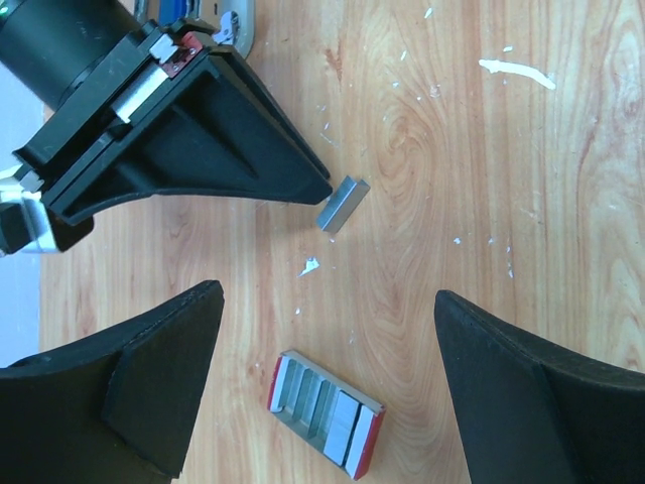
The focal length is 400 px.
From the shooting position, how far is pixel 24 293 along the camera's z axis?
0.51m

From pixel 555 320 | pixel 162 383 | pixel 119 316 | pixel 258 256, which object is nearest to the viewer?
pixel 162 383

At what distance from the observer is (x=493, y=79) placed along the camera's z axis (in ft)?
0.55

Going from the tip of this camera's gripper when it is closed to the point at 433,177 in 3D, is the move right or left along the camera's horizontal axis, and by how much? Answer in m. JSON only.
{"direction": "right", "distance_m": 0.049}

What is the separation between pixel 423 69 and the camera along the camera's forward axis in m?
0.19

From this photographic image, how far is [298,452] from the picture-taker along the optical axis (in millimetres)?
228

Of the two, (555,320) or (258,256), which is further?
(258,256)

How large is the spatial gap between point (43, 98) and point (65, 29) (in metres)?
0.03

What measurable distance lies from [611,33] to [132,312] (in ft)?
1.25

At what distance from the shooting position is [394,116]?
19.6 cm

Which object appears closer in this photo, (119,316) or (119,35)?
(119,35)

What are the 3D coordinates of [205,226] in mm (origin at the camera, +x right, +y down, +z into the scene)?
(-92, -14, 293)

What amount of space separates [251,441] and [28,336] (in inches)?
16.94

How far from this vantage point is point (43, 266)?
51.5cm

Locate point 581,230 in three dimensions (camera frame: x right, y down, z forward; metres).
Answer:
(0.093, -0.006, 0.144)

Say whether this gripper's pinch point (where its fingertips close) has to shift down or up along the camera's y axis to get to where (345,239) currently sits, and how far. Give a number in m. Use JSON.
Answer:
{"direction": "up", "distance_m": 0.022}

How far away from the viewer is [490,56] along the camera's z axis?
0.548ft

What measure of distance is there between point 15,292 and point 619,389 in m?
0.63

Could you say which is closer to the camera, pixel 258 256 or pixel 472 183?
pixel 472 183

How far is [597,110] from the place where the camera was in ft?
0.47

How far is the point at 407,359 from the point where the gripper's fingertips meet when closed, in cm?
6.4

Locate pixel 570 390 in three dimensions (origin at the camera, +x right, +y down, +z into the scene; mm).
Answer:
(40, 24, 64)

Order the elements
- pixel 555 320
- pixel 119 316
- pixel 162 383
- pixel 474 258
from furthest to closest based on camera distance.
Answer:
1. pixel 119 316
2. pixel 474 258
3. pixel 555 320
4. pixel 162 383

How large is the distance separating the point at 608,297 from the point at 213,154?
0.552 ft

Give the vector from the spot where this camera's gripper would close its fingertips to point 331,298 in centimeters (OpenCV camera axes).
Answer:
(0.2, 1.1, 6.7)

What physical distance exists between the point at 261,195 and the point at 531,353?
0.14 m

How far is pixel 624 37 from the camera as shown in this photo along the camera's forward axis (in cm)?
13.8
